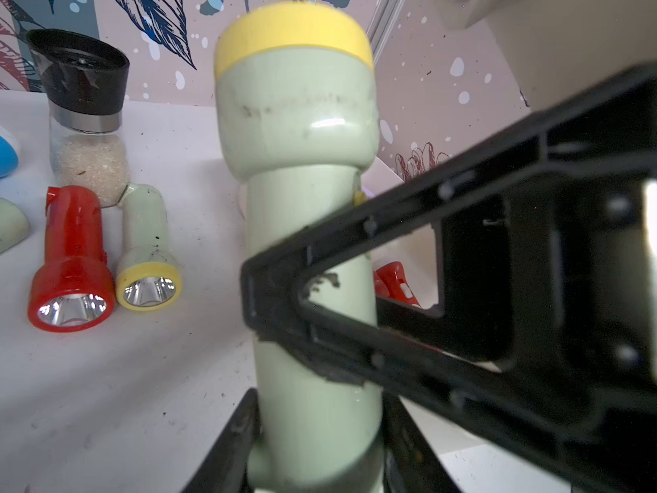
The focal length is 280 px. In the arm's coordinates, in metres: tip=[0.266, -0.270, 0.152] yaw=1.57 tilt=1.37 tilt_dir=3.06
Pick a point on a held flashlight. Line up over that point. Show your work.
Held flashlight: pixel (308, 213)
Spot straight below the gripper: (233, 492)
Error right in the picture ~ -0.027 m (as if seen from straight overhead; perspective puts the point's pixel right of the landing spot)
Error up in the picture ~ 0.010 m
Picture right, in the arm's axes = (cos(yaw), sin(yaw)) = (cos(1.57), sin(1.57)) = (0.001, 1.000)
Picture up, in the arm's axes = (-sin(yaw), cos(yaw)) = (-1.000, 0.001)
Move = error right * picture right + error up * picture up = -0.027 * (0.001, 1.000) + 0.010 * (-1.000, 0.001) = (-0.010, -0.027) m
New position = tip + move = (0.266, -0.270) + (-0.010, -0.027) = (0.256, -0.297) m
Distance to move = sqrt((-0.010)**2 + (-0.027)**2) = 0.029 m
Already lined up (within 0.02 m)? 0.029 >= 0.02, so no
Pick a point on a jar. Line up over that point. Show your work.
Jar: pixel (87, 127)
Spot straight below the gripper: (233, 492)
Error right in the picture ~ -0.187 m
Error up in the picture ~ 0.194 m
Picture right, in the arm's axes = (cos(yaw), sin(yaw)) = (cos(1.57), sin(1.57)) = (0.001, 1.000)
Picture up, in the arm's axes = (-sin(yaw), cos(yaw)) = (-1.000, 0.001)
Move = error right * picture right + error up * picture up = -0.187 * (0.001, 1.000) + 0.194 * (-1.000, 0.001) = (-0.194, -0.187) m
New position = tip + move = (0.266, -0.270) + (-0.194, -0.187) = (0.072, -0.457) m
Distance to move = sqrt((-0.194)**2 + (-0.187)**2) = 0.269 m
Already lined up (within 0.02 m)? 0.269 >= 0.02, so no
